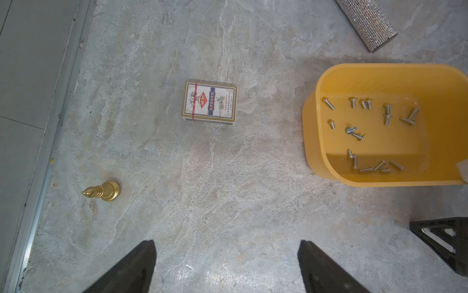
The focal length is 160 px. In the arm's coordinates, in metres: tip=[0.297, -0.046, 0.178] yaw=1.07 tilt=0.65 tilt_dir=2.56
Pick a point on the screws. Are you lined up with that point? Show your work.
Screws: at (349, 130)
Where the gripper would land, going straight down: (221, 207)
Error right in the picture ≈ 0.219 m
Error up in the picture ≈ 0.117 m
Picture right, in the arm's axes = (cos(yaw), sin(yaw)) = (cos(1.07), sin(1.07)) = (0.480, 0.877)
Picture up, in the arm's axes = (-sin(yaw), cos(yaw)) = (-0.877, 0.480)
Move = error right · picture right + error up · picture up = 0.219 · (0.480, 0.877) + 0.117 · (-0.877, 0.480) = (0.003, 0.248) m
Goal = tip + move = (0.297, -0.046) + (0.003, 0.248) = (0.300, 0.202) m
Length of the move = √(0.003² + 0.248²) = 0.248 m
Lined up (within 0.02 m)? 0.248 ≥ 0.02, so no
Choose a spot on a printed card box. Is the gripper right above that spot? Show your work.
Printed card box: at (209, 102)
Where the gripper would land, going straight down: (221, 207)
Error right in the picture ≈ -0.020 m
Error up in the picture ≈ 0.154 m
Picture right, in the arm's axes = (cos(yaw), sin(yaw)) = (cos(1.07), sin(1.07)) = (0.480, 0.877)
Picture up, in the arm's axes = (-sin(yaw), cos(yaw)) = (-0.877, 0.480)
Move = error right · picture right + error up · picture up = -0.020 · (0.480, 0.877) + 0.154 · (-0.877, 0.480) = (-0.145, 0.056) m
Goal = tip + move = (0.297, -0.046) + (-0.145, 0.056) = (0.152, 0.010) m
Length of the move = √((-0.145)² + 0.056²) = 0.155 m
Lined up (within 0.02 m)? 0.155 ≥ 0.02, so no
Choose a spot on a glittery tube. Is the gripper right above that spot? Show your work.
Glittery tube: at (367, 23)
Where the gripper would land, going straight down: (221, 207)
Error right in the picture ≈ 0.254 m
Error up in the picture ≈ 0.293 m
Picture right, in the arm's axes = (cos(yaw), sin(yaw)) = (cos(1.07), sin(1.07)) = (0.480, 0.877)
Picture up, in the arm's axes = (-sin(yaw), cos(yaw)) = (-0.877, 0.480)
Move = error right · picture right + error up · picture up = 0.254 · (0.480, 0.877) + 0.293 · (-0.877, 0.480) = (-0.135, 0.363) m
Goal = tip + move = (0.297, -0.046) + (-0.135, 0.363) = (0.162, 0.317) m
Length of the move = √((-0.135)² + 0.363²) = 0.387 m
Lined up (within 0.02 m)? 0.387 ≥ 0.02, so no
